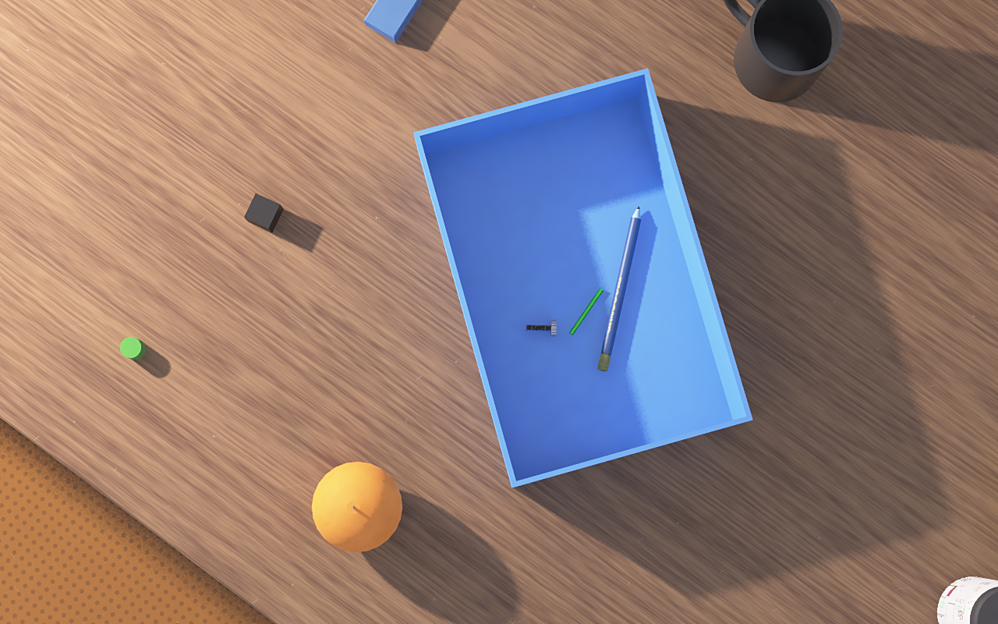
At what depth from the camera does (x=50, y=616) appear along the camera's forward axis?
188.9 cm

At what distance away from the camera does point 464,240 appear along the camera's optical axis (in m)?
1.315

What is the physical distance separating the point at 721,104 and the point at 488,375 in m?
0.311

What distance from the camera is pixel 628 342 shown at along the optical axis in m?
1.304

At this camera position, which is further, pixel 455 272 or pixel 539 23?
pixel 539 23

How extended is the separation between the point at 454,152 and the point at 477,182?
34mm

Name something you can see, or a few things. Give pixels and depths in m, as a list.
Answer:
- bolt (544, 327): 1.296 m
- pen (620, 292): 1.300 m

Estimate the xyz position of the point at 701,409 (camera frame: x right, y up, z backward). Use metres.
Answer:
(0.172, -0.083, -1.298)

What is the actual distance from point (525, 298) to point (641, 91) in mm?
201

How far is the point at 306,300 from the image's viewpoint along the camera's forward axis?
131.2cm

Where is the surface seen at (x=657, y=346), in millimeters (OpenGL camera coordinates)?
(135, -30, -1304)

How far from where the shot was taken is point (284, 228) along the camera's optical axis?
1319mm

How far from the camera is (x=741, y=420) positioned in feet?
4.018

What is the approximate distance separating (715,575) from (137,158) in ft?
2.003

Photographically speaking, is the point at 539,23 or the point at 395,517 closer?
the point at 395,517

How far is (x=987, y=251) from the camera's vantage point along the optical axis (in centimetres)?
131.6

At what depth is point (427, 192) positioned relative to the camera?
1322 millimetres
